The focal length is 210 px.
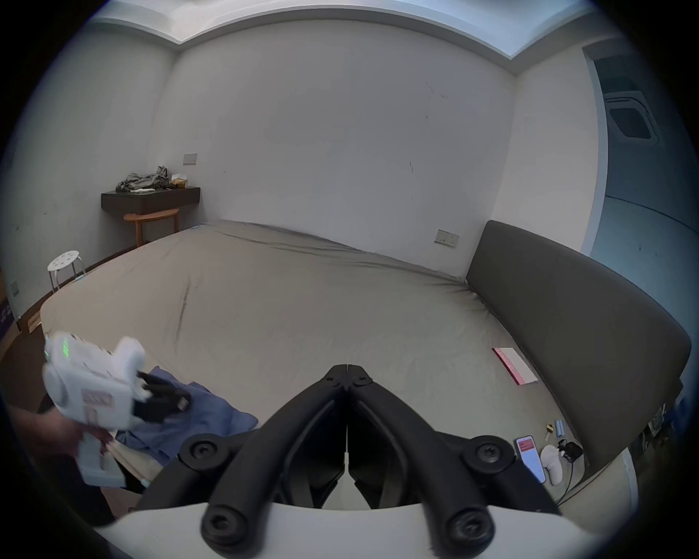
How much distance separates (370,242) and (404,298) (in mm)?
619

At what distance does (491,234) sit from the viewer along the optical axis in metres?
1.160

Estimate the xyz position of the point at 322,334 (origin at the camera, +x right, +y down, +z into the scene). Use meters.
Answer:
(-0.080, 0.160, 0.590)

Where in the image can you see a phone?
[530, 458]

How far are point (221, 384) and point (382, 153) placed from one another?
1.422 meters

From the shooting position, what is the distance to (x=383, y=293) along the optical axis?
92.0cm

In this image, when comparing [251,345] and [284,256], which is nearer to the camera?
[251,345]

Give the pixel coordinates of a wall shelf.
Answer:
[151, 199]

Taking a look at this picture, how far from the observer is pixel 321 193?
1.318 meters

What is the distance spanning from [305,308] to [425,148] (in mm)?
1246

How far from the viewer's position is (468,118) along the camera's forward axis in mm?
991

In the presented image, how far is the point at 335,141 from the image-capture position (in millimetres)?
1167

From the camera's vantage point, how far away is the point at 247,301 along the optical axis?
629 mm

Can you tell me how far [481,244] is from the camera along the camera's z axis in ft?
4.147

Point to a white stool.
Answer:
[64,261]

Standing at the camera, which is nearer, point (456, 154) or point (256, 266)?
point (256, 266)

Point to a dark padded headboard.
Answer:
[567, 321]

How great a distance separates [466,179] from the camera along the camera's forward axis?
117.8 cm

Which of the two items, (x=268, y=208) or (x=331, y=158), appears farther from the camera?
(x=268, y=208)

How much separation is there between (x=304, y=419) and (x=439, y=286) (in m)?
1.257

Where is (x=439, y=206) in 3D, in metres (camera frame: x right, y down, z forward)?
(0.620, -0.501, 1.278)
